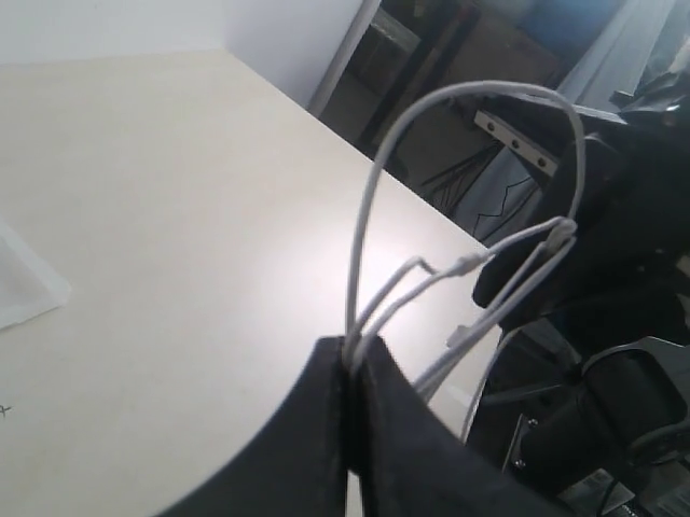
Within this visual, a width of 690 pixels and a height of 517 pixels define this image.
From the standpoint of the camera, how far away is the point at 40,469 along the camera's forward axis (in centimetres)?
35.4

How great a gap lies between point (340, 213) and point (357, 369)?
682 millimetres

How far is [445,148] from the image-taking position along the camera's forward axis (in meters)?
3.44

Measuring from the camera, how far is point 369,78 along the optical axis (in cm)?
348.2

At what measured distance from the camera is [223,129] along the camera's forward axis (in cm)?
79.6

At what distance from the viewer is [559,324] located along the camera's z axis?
5.266 ft

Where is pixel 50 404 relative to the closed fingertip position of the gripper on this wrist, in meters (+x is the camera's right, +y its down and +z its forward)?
(-0.213, 0.091, 0.268)

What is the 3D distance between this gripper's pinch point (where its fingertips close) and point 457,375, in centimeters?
54.8

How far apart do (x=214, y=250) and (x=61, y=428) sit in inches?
9.77

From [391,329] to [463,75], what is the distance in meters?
3.23

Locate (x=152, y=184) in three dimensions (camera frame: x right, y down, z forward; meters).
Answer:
(-0.223, -0.058, 0.623)

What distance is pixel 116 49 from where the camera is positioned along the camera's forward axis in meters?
0.79

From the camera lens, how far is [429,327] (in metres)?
0.68

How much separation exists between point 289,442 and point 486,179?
2265mm

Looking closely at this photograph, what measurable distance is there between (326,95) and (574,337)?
101.4 centimetres

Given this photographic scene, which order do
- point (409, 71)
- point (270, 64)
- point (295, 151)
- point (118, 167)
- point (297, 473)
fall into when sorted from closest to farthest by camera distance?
point (297, 473), point (118, 167), point (295, 151), point (270, 64), point (409, 71)

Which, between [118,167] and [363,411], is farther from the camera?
[118,167]

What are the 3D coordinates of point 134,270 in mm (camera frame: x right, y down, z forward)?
(-202, 35, 515)

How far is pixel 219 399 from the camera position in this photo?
1.498 ft

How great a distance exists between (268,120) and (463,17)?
1.79 m

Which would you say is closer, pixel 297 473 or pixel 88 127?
pixel 297 473

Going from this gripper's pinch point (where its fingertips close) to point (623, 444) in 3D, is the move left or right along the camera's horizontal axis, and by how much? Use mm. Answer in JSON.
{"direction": "right", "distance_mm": 243}

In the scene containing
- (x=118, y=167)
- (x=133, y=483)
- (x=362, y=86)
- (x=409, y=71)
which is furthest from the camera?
(x=362, y=86)

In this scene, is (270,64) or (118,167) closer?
(118,167)

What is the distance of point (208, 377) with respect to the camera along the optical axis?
18.40 inches

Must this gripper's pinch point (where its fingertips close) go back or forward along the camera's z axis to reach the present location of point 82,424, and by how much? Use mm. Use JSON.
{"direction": "forward", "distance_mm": 268}

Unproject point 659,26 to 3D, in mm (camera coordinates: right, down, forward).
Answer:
(1126, -741, 1907)
